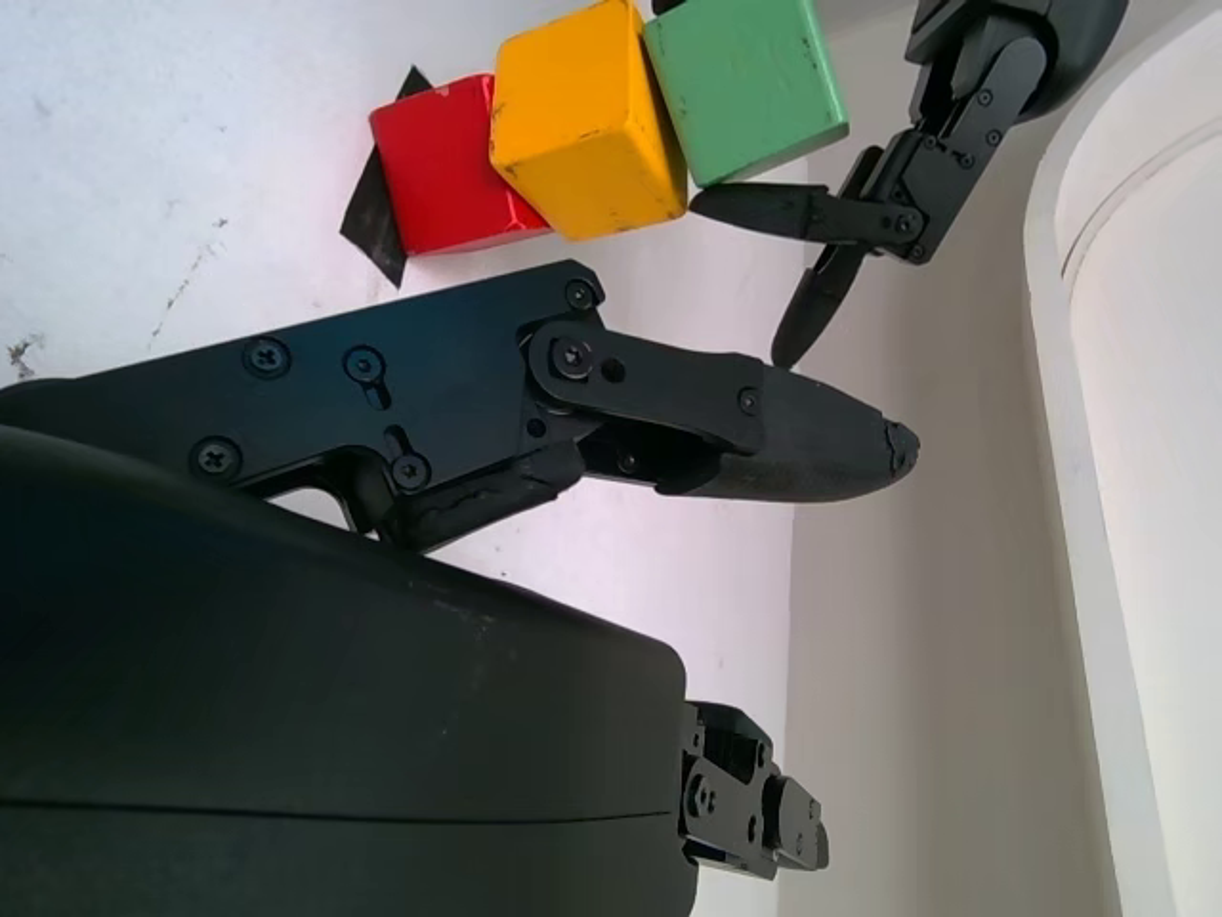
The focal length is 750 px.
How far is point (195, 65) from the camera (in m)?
0.195
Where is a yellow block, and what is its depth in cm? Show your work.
Location: (583, 132)
Edges: (492, 154), (663, 102)
Apparent span = √((663 − 492)² + (154 − 102)²) = 179 px
Real span ≈ 5.7 cm
Distance = focal length × real span / apparent span = 750 × 5.7 / 179 = 23.9 cm
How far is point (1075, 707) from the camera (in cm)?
59.9
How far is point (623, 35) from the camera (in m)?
0.222
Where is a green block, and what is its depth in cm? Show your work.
Location: (745, 71)
Edges: (668, 105), (828, 52)
Apparent span = √((828 − 668)² + (105 − 52)²) = 169 px
Real span ≈ 5.0 cm
Distance = focal length × real span / apparent span = 750 × 5.0 / 169 = 22.2 cm
